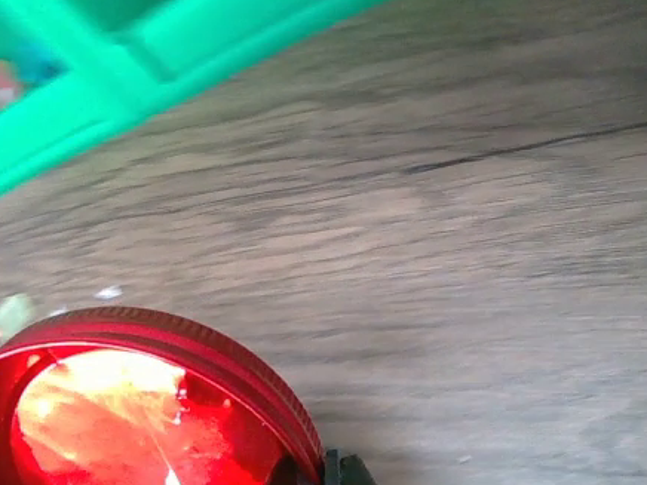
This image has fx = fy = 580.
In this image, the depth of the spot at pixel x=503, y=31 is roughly 18.1 cm.
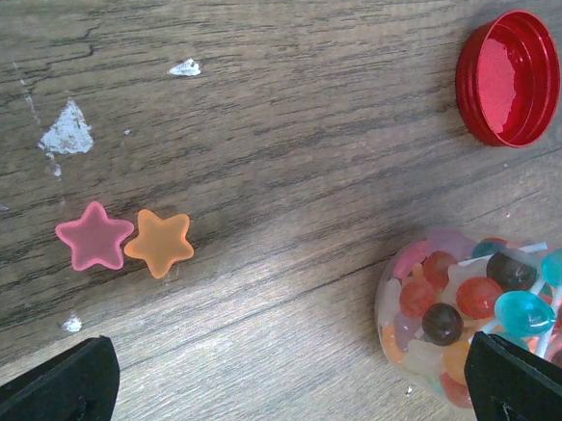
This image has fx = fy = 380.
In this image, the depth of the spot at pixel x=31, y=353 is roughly 11.5 cm.
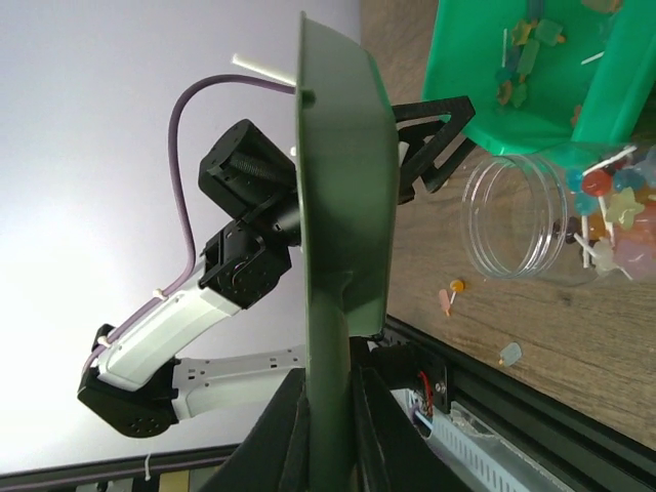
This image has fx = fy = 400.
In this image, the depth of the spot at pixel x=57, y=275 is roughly 76.4 cm.
